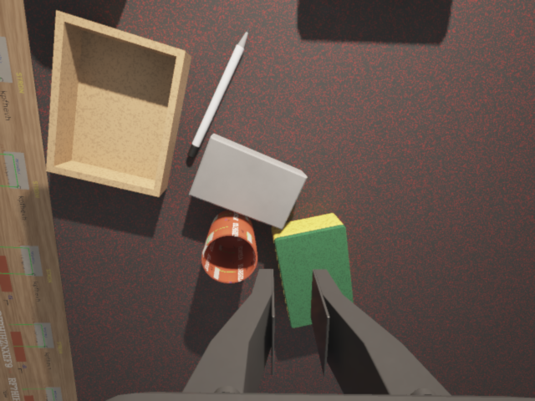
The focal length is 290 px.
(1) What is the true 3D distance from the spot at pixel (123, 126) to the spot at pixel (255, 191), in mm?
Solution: 141
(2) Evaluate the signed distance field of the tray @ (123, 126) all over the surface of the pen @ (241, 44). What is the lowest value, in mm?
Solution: 14
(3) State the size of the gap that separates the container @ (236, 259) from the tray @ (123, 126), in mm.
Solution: 58
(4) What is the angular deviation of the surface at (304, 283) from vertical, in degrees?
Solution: 90
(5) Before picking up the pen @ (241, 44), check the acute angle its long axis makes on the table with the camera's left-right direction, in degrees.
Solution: 62
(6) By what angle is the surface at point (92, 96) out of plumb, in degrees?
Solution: 90
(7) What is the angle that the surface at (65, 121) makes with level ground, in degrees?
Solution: 90
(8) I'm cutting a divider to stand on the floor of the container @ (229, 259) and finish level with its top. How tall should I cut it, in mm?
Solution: 63
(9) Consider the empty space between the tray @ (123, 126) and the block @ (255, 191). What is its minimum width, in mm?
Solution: 26
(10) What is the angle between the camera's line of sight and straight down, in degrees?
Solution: 19
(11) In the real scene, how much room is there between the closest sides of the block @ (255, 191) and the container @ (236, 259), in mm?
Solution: 6
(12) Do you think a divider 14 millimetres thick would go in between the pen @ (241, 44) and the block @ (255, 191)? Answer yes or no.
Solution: no
